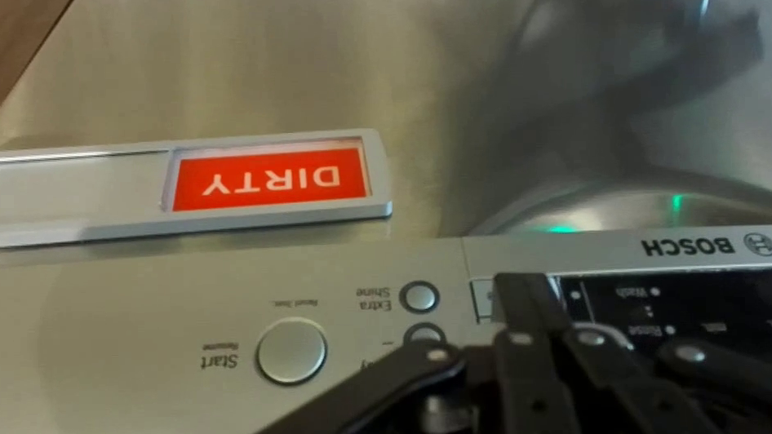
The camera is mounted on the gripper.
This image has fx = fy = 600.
1. Which side of the DIRTY sign is the dark display not on, left or right?
[1] left
[2] right
1
2. If the camera were pointing due north, would the dark display be west or east of the small Extra Shine button at pixel (420, 297)?
[1] west
[2] east
2
3. Is it accurate to tell a viewer of this photo that the small Extra Shine button at pixel (420, 297) sits on the right side of the DIRTY sign?
[1] no
[2] yes
2
4. If you rotated this photo by 180 degrees, would the large round Start button at pixel (292, 353) be the lower of the two, compared with the DIRTY sign?
[1] yes
[2] no
2
